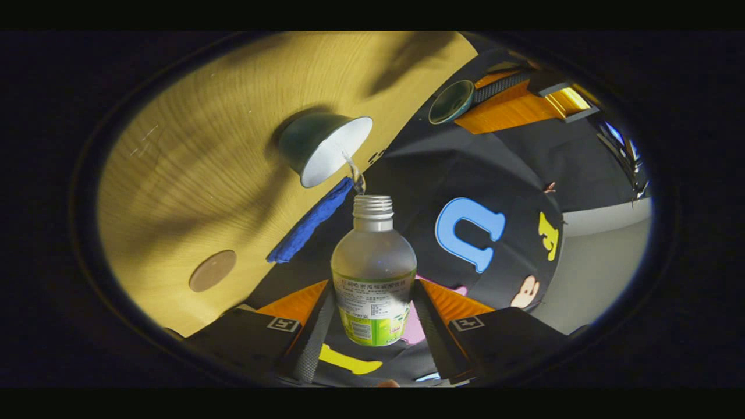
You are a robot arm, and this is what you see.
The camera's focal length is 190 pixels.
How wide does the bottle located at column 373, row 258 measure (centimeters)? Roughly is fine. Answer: 6 cm.
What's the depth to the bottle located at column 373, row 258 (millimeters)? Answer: 115 mm.
